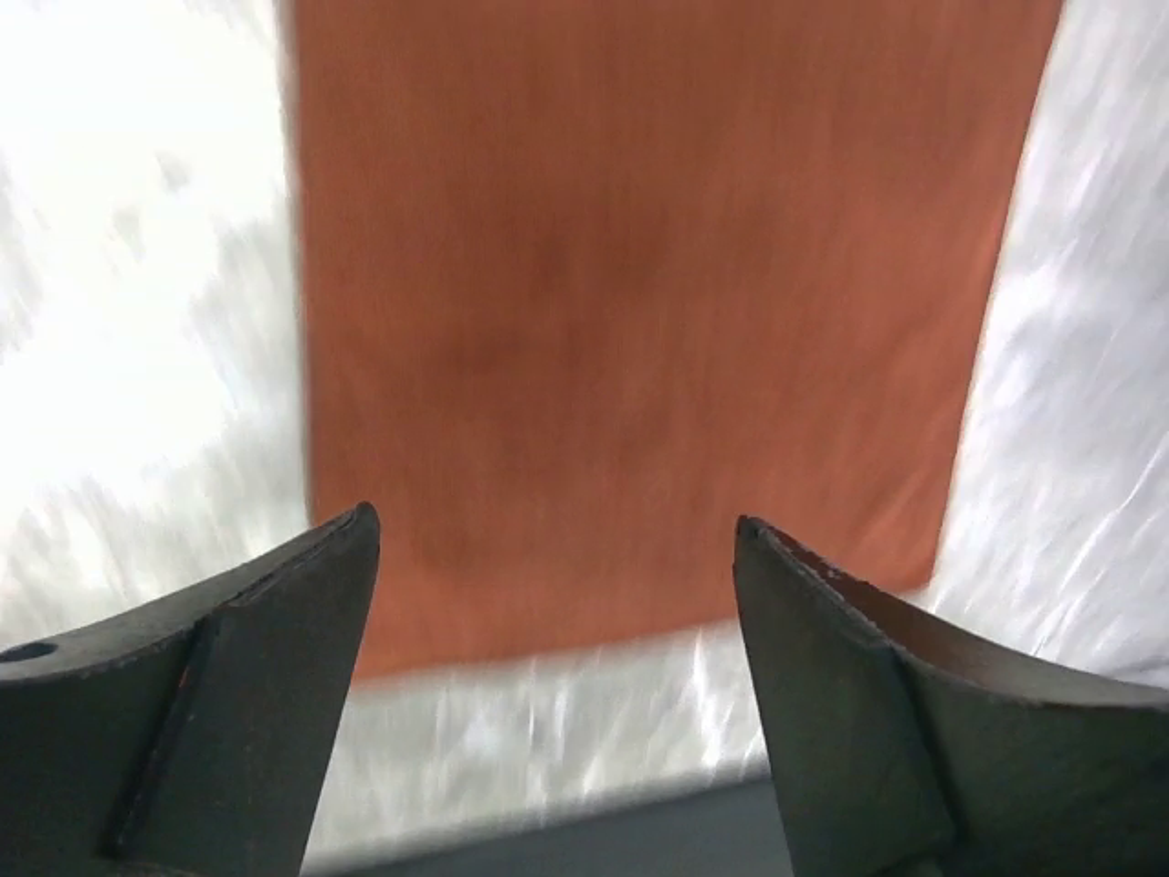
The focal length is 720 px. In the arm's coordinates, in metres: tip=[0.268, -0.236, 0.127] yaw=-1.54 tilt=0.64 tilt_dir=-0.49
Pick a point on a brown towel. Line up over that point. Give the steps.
Brown towel: at (651, 256)
Where the gripper would land: (453, 387)
Error right in the picture ≈ 0.073 m
Error up in the picture ≈ 0.044 m
Picture right, in the arm's axes = (cos(yaw), sin(yaw)) = (cos(-1.54), sin(-1.54)) = (0.031, -1.000)
Picture up, in the arm's axes = (-sin(yaw), cos(yaw)) = (1.000, 0.031)
Move = error right · picture right + error up · picture up = 0.073 · (0.031, -1.000) + 0.044 · (1.000, 0.031) = (0.046, -0.072) m
Target = tip + move = (0.268, -0.236) + (0.046, -0.072) = (0.314, -0.308) m
Length of the move = √(0.046² + (-0.072)²) = 0.085 m
Lined up already (within 0.02 m)? 0.085 ≥ 0.02, so no
